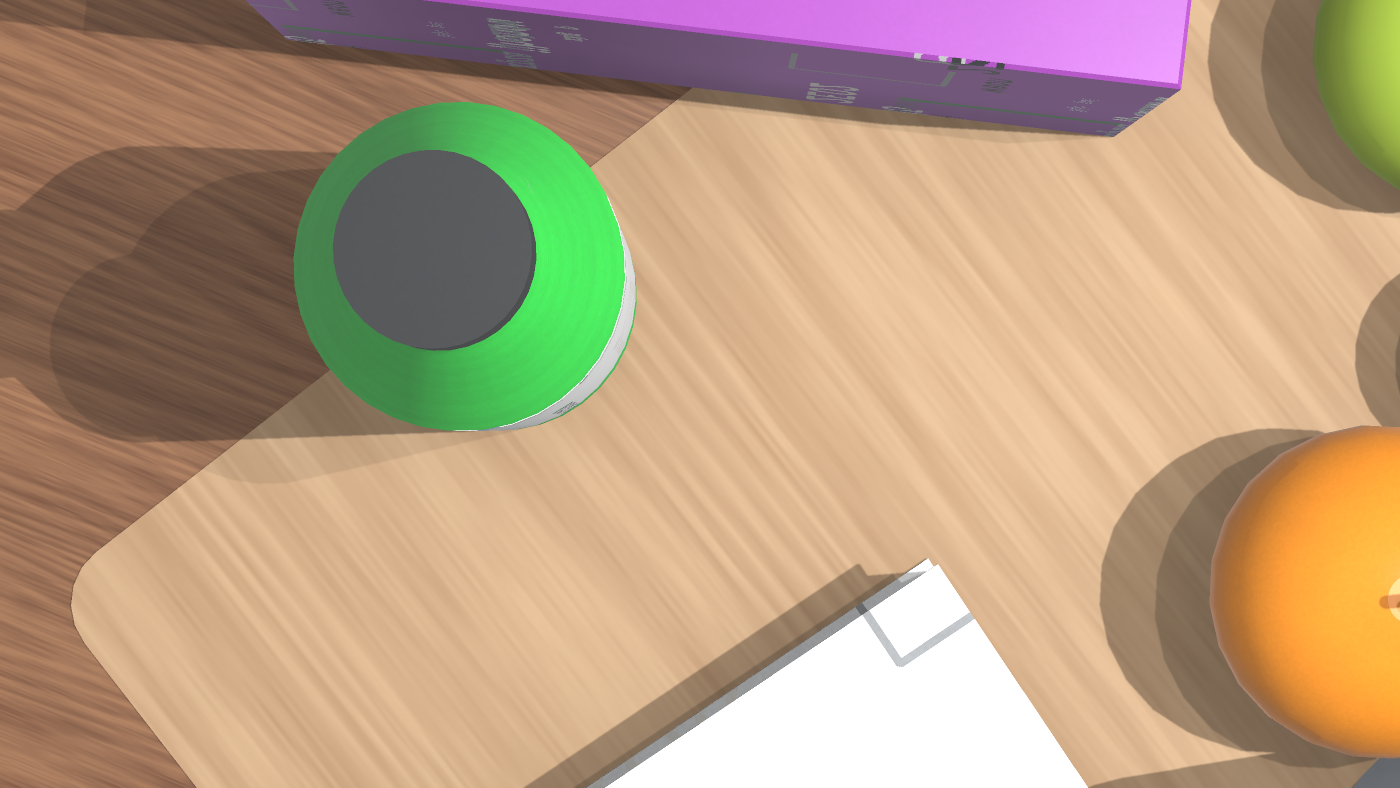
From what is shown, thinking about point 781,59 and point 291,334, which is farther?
point 291,334

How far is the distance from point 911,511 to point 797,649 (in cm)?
3.6

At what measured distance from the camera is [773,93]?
62.2 centimetres

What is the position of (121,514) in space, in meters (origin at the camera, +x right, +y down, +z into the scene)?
(-0.117, 0.024, 0.629)

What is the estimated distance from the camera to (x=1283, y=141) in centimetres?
62.9

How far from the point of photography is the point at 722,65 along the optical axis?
58.5 cm

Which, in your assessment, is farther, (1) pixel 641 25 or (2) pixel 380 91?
(2) pixel 380 91

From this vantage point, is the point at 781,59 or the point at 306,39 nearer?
the point at 781,59

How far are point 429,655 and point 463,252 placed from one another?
0.178 metres

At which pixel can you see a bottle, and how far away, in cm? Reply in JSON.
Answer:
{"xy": [464, 270], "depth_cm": 46.7}

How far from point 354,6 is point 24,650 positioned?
0.158 meters

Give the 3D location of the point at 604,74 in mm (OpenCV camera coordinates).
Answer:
(-19, -64, 624)

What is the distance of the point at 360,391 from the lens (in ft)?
1.686

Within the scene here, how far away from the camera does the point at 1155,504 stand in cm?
62.8

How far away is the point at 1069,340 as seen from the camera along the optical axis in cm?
62.9

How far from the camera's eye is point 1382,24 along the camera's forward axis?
0.581 metres

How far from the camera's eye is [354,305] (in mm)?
467

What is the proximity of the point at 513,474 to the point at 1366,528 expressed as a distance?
0.170 metres
